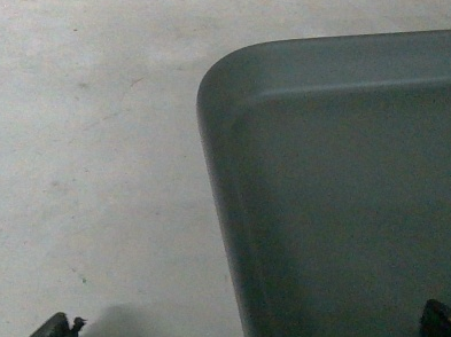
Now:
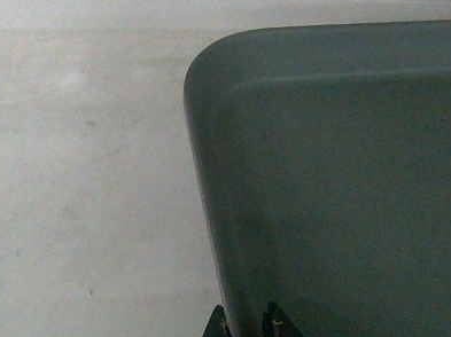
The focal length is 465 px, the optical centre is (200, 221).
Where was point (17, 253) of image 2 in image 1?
out of view
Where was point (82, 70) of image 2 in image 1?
[74, 29]
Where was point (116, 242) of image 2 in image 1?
[113, 219]
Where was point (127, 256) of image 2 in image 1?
[127, 235]
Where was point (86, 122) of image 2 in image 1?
[79, 84]
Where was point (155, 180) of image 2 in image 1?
[159, 145]
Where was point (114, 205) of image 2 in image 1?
[110, 176]
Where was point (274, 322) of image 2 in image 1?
on the gripper
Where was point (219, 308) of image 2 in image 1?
on the gripper
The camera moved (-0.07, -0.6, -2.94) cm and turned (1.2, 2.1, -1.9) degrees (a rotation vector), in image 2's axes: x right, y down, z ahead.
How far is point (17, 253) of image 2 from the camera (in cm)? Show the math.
Match in image 1: out of view, so can't triangulate
Estimated depth ≈ 16.0 cm
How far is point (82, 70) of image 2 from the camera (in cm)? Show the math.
Match in image 1: (74, 29)
Lens distortion: small
With the camera's turn undone = (74, 29) rotated by (-1.2, -2.1, 1.9) degrees = (63, 34)
Parallax in y = 34 - 70 = -36 px
Pixels from centre = 34 - 221 = -187 px
Depth = (focal length * move down - pixels from centre * move ahead) / parallax = (465 * (-0.6) - (-187) * (-2.94)) / (-36) = (-279 - 549.78) / (-36) = -828.78 / (-36) = 23.0 cm
